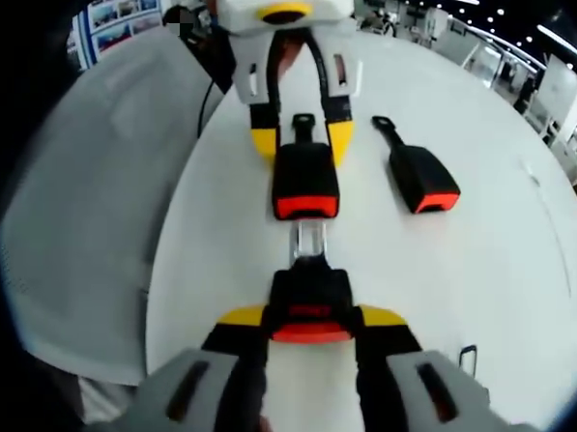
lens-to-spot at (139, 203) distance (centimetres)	18.0
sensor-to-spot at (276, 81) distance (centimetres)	13.8
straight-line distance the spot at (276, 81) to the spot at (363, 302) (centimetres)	17.8
